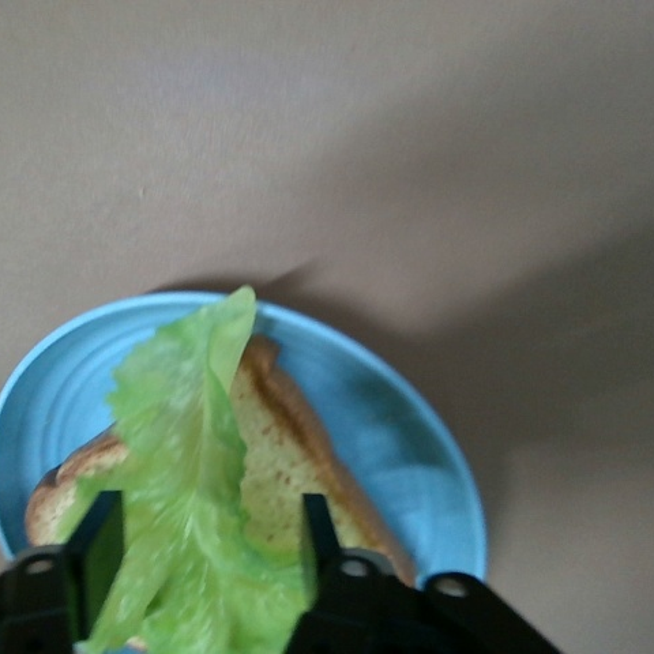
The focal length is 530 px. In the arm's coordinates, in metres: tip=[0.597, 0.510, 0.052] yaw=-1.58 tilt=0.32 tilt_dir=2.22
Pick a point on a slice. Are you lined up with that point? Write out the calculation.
Slice: at (290, 462)
Going straight down, the gripper lands at: (219, 513)
Error right in the image: about 0.019 m
Error up in the image: about 0.004 m
Image right, in the arm's axes = (cos(yaw), sin(yaw)) = (cos(-1.58), sin(-1.58)) = (-0.009, -1.000)
Image up, in the arm's axes = (-sin(yaw), cos(yaw)) = (1.000, -0.009)
Move = error right * image right + error up * image up = 0.019 * (-0.009, -1.000) + 0.004 * (1.000, -0.009) = (0.004, -0.019) m
New position = tip + move = (0.597, 0.510) + (0.004, -0.019) = (0.601, 0.491) m
Distance to move = sqrt(0.004^2 + (-0.019)^2) = 0.019 m
Lined up (within 0.02 m)? 0.019 < 0.02, so yes
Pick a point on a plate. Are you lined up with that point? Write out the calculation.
Plate: at (390, 439)
Going straight down, the gripper lands at: (219, 513)
Error right in the image: about 0.053 m
Error up in the image: about 0.009 m
Image right, in the arm's axes = (cos(yaw), sin(yaw)) = (cos(-1.58), sin(-1.58)) = (-0.009, -1.000)
Image up, in the arm's axes = (-sin(yaw), cos(yaw)) = (1.000, -0.009)
Move = error right * image right + error up * image up = 0.053 * (-0.009, -1.000) + 0.009 * (1.000, -0.009) = (0.009, -0.053) m
New position = tip + move = (0.597, 0.510) + (0.009, -0.053) = (0.606, 0.457) m
Distance to move = sqrt(0.009^2 + (-0.053)^2) = 0.054 m
Lined up (within 0.02 m)? 0.054 >= 0.02, so no
